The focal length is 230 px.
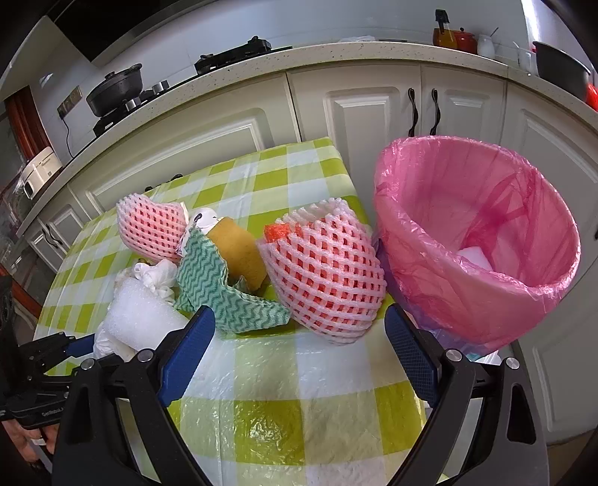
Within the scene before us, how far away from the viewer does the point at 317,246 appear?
0.149m

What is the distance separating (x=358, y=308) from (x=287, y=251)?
62 mm

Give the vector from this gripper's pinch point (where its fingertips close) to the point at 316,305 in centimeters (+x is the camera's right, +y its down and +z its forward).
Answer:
(1.0, 0.2, 2.2)

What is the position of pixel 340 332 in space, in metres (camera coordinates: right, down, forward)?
(0.029, 0.062, 0.157)

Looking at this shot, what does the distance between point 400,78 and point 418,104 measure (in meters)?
0.079

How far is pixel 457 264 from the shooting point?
0.376 feet

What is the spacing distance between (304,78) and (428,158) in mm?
296

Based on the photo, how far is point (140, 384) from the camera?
0.052 meters

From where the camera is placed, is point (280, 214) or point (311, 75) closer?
point (280, 214)

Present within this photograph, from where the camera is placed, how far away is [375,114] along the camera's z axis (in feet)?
1.417

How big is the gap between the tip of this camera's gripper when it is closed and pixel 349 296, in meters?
0.038

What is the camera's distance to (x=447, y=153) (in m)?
0.242

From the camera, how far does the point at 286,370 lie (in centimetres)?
16.8

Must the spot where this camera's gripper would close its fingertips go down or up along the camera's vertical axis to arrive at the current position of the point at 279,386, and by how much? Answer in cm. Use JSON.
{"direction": "down", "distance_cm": 7.4}

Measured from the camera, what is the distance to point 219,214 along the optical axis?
13.00 inches

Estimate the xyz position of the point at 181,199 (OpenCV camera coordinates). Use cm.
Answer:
(-23.2, -9.4, 40.1)

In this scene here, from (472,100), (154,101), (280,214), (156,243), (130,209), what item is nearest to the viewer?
(130,209)

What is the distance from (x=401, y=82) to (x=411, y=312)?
1.543ft

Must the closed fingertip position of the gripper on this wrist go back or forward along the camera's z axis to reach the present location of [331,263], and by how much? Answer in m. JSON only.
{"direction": "forward", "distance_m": 0.020}

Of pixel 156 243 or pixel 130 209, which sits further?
pixel 156 243

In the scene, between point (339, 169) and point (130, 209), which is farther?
point (339, 169)

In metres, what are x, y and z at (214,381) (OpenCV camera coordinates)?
(-0.075, 0.118, 0.169)

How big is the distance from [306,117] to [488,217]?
1.300 ft

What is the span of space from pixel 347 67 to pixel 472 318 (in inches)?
18.46

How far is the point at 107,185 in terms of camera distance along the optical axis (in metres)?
0.479

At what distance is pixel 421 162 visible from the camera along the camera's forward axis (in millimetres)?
252

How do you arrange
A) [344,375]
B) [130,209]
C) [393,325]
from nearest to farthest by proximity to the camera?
1. [393,325]
2. [344,375]
3. [130,209]
